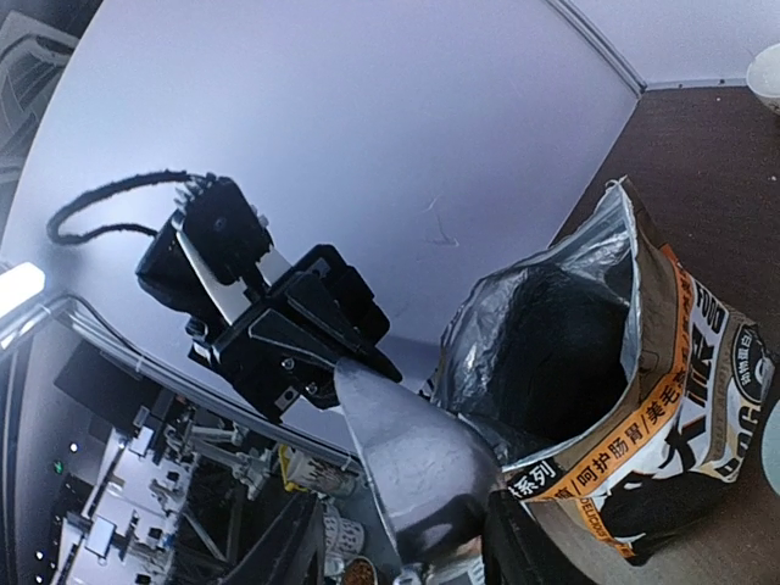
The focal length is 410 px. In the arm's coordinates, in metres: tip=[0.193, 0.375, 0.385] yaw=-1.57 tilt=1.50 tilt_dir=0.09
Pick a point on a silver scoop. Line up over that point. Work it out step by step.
Silver scoop: pixel (432, 469)
Going straight down, the gripper lands at: (403, 511)
Offset right in the picture ≈ 0.007 m
Offset up in the picture ≈ 0.011 m
Picture right, in the arm's axes = (cos(yaw), sin(yaw)) = (cos(-1.57), sin(-1.57)) = (0.001, -1.000)
Picture up, in the arm's axes = (-sin(yaw), cos(yaw)) = (1.000, 0.001)
Move = offset right × picture right + offset up × picture up = 0.007 × (0.001, -1.000) + 0.011 × (1.000, 0.001) = (0.011, -0.007) m
New position = tip + move = (0.193, 0.375) + (0.011, -0.007) = (0.204, 0.368) m
Distance to move = √(0.011² + (-0.007)²) = 0.013 m
Lined up before moving (within 0.02 m)? 0.013 < 0.02, so yes
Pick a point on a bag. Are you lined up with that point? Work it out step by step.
Bag: pixel (635, 341)
Going straight down, the gripper lands at: (403, 511)
Offset right in the picture ≈ 0.056 m
Offset up in the picture ≈ 0.080 m
Picture right, in the arm's axes = (cos(yaw), sin(yaw)) = (cos(-1.57), sin(-1.57)) = (0.001, -1.000)
Picture up, in the arm's axes = (-sin(yaw), cos(yaw)) = (1.000, 0.001)
Move = offset right × picture right + offset up × picture up = 0.056 × (0.001, -1.000) + 0.080 × (1.000, 0.001) = (0.080, -0.056) m
New position = tip + move = (0.193, 0.375) + (0.080, -0.056) = (0.273, 0.319) m
Distance to move = √(0.080² + (-0.056)²) = 0.098 m
Lined up (within 0.02 m)? 0.098 ≥ 0.02, so no
